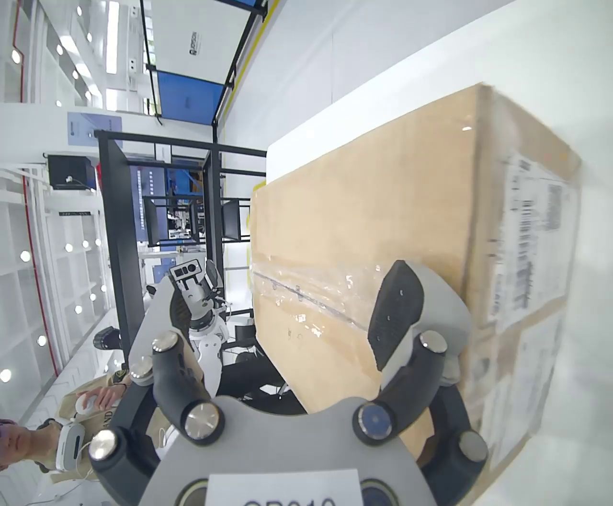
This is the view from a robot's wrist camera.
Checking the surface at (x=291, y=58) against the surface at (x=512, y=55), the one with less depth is the surface at (x=512, y=55).
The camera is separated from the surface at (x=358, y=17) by 43 inches.
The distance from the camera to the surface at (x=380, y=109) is 13 inches.
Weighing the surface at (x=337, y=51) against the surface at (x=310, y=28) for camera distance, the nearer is the surface at (x=337, y=51).
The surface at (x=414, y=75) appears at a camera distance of 11 inches.
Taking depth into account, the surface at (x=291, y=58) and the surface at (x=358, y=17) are 30 inches apart.
